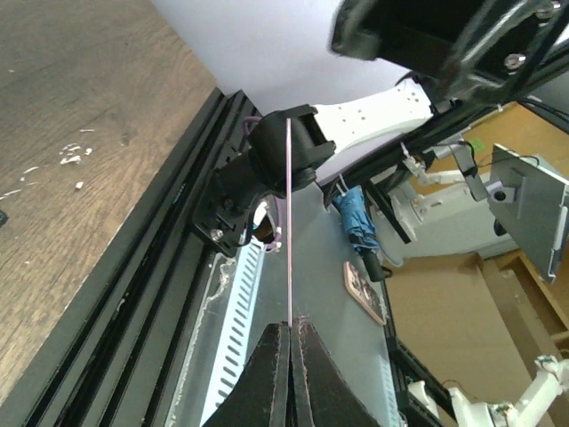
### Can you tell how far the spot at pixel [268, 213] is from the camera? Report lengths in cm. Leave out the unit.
53.4

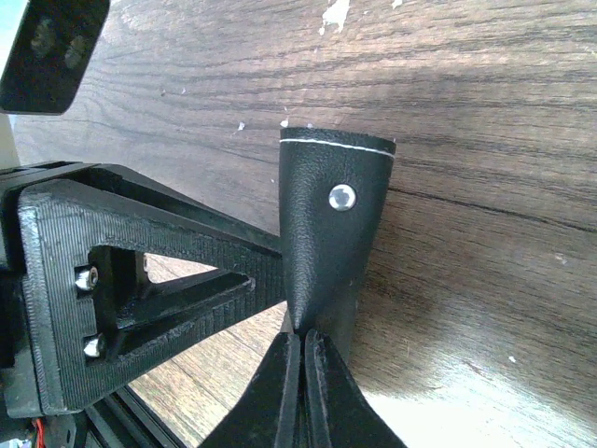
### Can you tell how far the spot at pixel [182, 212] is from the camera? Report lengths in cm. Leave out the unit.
13.5

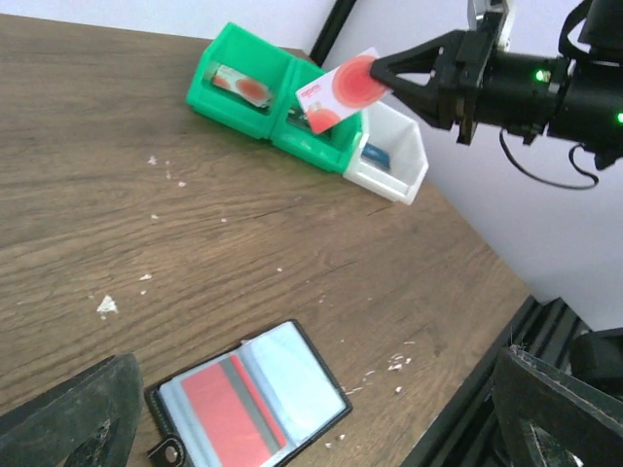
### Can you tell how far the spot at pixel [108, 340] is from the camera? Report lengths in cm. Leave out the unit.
30.1

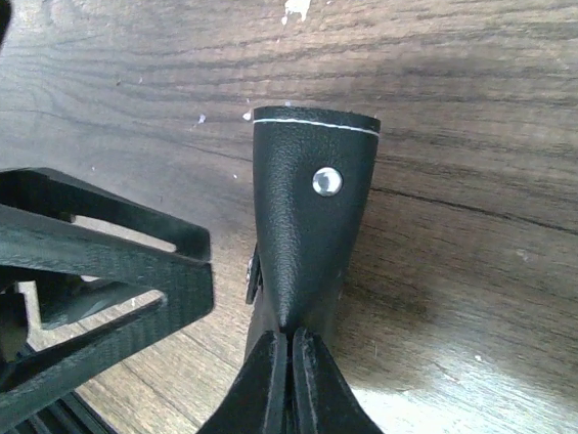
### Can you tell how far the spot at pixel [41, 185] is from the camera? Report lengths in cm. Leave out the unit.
15.4

